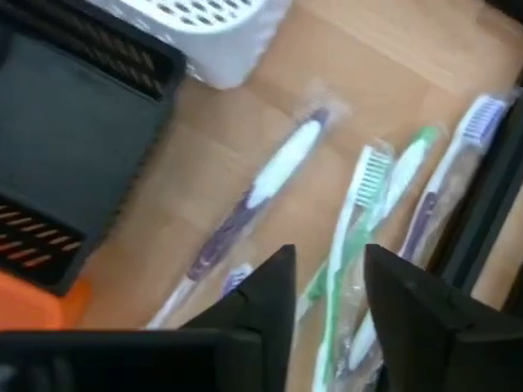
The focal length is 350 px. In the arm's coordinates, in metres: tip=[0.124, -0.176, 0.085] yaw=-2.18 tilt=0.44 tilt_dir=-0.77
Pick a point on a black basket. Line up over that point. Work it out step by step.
Black basket: at (61, 80)
Spot straight below the gripper: (301, 241)
Error right in the image ≈ -0.129 m
Error up in the image ≈ 0.087 m
Image right, in the arm's axes = (cos(yaw), sin(yaw)) = (cos(-2.18), sin(-2.18)) = (-0.572, -0.820)
Image up, in the arm's axes = (-sin(yaw), cos(yaw)) = (0.820, -0.572)
Move = error right · image right + error up · image up = -0.129 · (-0.572, -0.820) + 0.087 · (0.820, -0.572) = (0.145, 0.056) m
New position = tip + move = (0.124, -0.176) + (0.145, 0.056) = (0.269, -0.120) m
Distance to move = √(0.145² + 0.056²) = 0.155 m
Lined up already (within 0.02 m)? 0.155 ≥ 0.02, so no
